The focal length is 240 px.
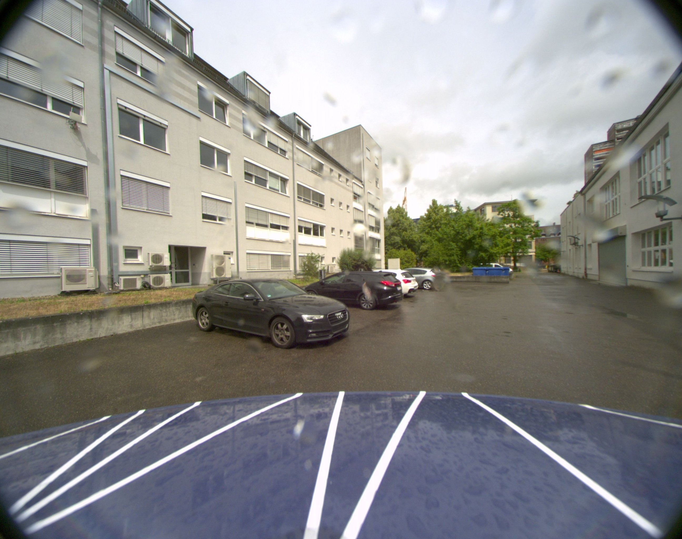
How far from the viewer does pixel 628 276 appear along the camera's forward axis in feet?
47.4

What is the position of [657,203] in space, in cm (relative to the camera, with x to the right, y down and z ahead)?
(1316, -285, 1001)

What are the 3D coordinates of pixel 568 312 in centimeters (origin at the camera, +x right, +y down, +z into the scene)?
(775, 139, 820)

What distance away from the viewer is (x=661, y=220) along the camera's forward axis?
9772mm

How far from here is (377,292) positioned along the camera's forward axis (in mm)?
8691

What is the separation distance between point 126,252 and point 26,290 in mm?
3104

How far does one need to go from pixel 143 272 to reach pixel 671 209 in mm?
23189

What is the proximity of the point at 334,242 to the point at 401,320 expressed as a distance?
18.0 meters

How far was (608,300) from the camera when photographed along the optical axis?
396 inches

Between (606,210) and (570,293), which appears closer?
(570,293)

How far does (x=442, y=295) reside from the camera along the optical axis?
44.4 feet

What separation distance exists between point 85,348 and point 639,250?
80.8 feet

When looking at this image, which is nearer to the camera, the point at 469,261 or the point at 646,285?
the point at 646,285

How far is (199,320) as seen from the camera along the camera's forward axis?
246 inches

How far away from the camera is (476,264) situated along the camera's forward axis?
28.0 m

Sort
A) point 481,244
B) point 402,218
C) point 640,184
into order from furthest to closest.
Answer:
point 402,218
point 481,244
point 640,184

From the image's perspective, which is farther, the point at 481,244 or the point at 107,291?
the point at 481,244

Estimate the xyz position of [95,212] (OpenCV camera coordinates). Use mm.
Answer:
(-9858, -2376, 9559)

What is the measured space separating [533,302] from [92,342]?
49.2 ft

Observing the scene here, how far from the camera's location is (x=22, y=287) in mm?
8054

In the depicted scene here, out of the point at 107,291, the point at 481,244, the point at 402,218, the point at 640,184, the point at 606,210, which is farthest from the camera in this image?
the point at 402,218

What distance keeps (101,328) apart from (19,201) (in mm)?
6817

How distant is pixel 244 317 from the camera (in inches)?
202
